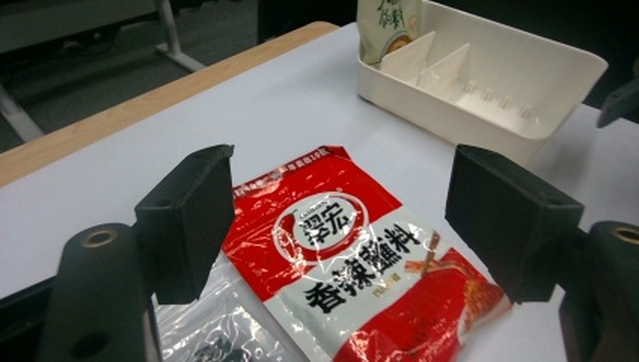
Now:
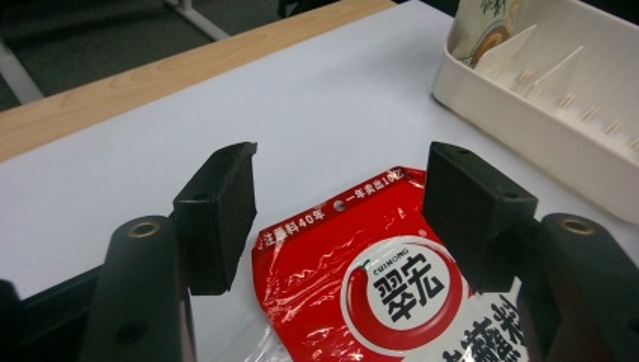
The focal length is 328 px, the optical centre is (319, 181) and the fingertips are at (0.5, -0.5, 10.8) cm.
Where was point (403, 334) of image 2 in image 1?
[318, 252]
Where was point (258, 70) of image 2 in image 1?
[221, 90]
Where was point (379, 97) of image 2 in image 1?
[316, 100]
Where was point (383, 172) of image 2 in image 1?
[312, 151]
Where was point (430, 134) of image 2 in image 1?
[356, 123]
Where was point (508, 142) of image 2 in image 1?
[416, 122]
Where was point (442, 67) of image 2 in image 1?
[359, 71]
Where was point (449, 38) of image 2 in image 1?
[360, 49]
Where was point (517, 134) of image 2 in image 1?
[419, 114]
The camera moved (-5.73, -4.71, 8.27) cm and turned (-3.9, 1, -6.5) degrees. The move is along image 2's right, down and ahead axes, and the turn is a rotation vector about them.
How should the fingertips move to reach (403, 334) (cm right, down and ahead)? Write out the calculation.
Same point in image 1: (318, 252)
Lens distortion: small
Corrected for the turn = (318, 252) rotated by (3.9, -1, 6.5) degrees = (306, 228)
Shift in y = 228 - 334 = -106 px
Pixels from centre = 228 - 181 = 47 px
Depth = (focal length * move down - pixels from centre * move ahead) / shift = (328 * (-4.71) - 47 * 8.27) / (-106) = (-1544.88 - 388.69) / (-106) = -1933.57 / (-106) = 18.2 cm
Right of the camera = (x - centre x) * depth / focal length = (403 - 319) * 18.2 / 328 = 4.7 cm
Down from the camera = (y - centre y) * depth / focal length = (334 - 181) * 18.2 / 328 = 8.5 cm
From the fingertips = (right, down, depth) - fingertips = (4.7, 8.5, 18.2) - (0.5, -0.5, 10.8) = (4.2, 9.0, 7.4) cm
Between the fingers? no
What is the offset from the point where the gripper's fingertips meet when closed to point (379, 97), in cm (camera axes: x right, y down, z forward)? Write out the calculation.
Same point in image 1: (316, 100)
Lens distortion: small
Corrected for the turn = (316, 100) rotated by (3.9, -1, 6.5) degrees = (321, 76)
Shift in x = 321 - 379 = -58 px
Pixels from centre = 321 - 319 = 2 px
Depth = (focal length * move right - pixels from centre * move ahead) / shift = (328 * (-5.73) - 2 * 8.27) / (-58) = (-1879.44 - 16.54) / (-58) = -1895.98 / (-58) = 32.7 cm
Right of the camera = (x - centre x) * depth / focal length = (379 - 319) * 32.7 / 328 = 6.0 cm
Down from the camera = (y - centre y) * depth / focal length = (97 - 181) * 32.7 / 328 = -8.4 cm
From the fingertips = (right, down, depth) - fingertips = (6.0, -8.4, 32.7) - (0.5, -0.5, 10.8) = (5.5, -7.9, 21.9) cm
Between the fingers? no
